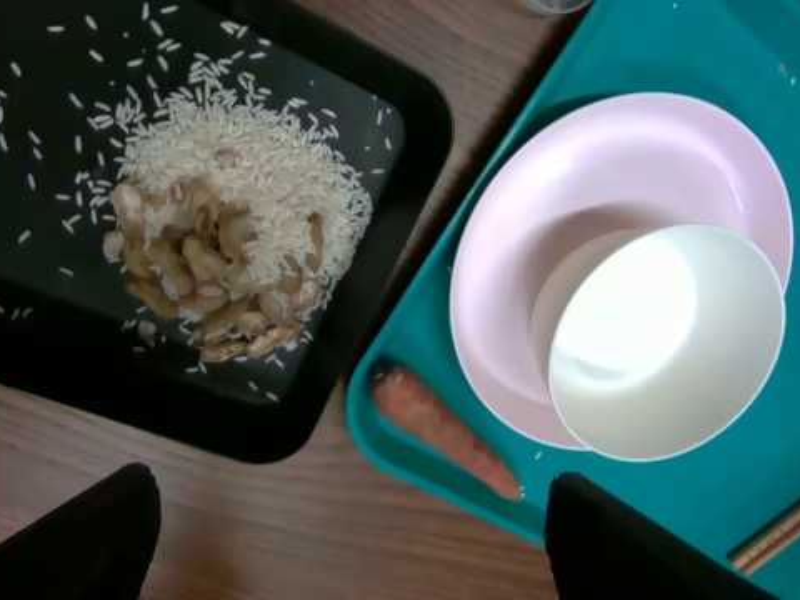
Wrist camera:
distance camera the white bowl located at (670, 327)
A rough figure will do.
29 cm

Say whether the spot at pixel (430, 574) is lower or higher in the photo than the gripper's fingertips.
Lower

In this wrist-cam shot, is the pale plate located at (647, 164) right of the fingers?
Yes

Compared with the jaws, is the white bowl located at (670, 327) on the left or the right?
Right

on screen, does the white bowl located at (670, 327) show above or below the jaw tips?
Above

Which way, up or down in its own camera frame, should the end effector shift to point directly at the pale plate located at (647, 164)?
Up

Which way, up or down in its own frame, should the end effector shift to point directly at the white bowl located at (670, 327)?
Down

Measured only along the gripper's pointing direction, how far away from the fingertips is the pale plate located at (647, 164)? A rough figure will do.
20 cm

